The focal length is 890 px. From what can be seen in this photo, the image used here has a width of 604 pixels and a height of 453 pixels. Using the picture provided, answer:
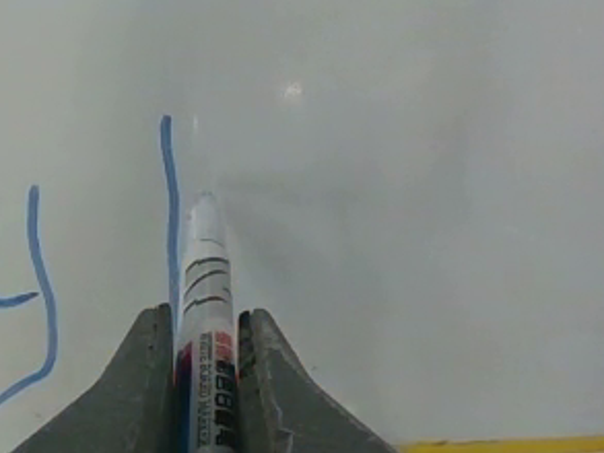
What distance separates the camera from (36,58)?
19.9cm

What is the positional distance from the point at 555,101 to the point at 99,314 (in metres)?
0.13

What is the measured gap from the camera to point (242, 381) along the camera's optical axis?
4.92 inches

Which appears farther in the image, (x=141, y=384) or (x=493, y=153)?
(x=493, y=153)

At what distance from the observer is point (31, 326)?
235 mm

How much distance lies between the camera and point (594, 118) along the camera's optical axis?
0.22 metres

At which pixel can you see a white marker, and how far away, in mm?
(203,346), 130 mm

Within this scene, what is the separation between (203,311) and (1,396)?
129 millimetres

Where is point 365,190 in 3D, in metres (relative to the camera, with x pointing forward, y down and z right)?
(0.225, -0.009, 0.015)

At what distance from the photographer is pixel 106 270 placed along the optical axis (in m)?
0.23

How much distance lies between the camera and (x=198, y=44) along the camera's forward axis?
0.661ft

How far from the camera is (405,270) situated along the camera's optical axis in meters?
0.24

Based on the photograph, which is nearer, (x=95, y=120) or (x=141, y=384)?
(x=141, y=384)

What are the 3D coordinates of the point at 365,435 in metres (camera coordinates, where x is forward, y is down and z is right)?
(0.094, 0.022, 0.006)

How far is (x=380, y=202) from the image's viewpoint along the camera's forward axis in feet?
0.74

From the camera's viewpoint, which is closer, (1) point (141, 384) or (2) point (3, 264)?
(1) point (141, 384)

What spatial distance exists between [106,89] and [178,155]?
0.02 metres
